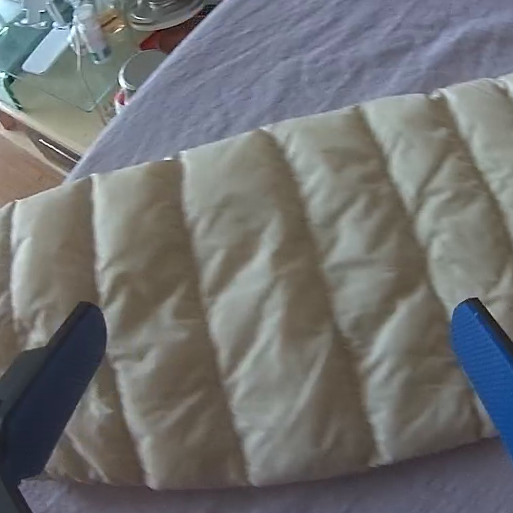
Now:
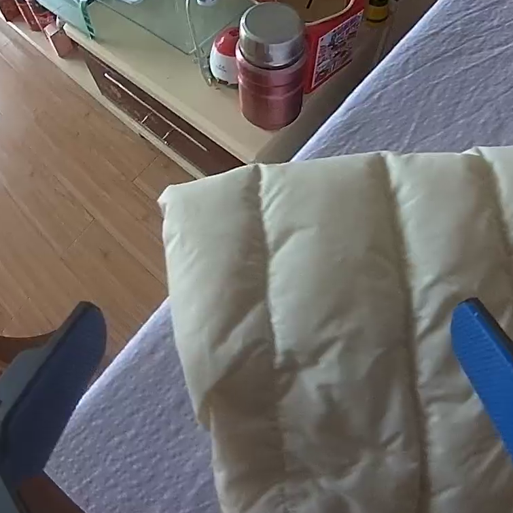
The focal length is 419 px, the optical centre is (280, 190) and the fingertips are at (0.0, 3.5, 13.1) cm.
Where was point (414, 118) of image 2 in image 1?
[146, 137]
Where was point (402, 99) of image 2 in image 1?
[141, 122]
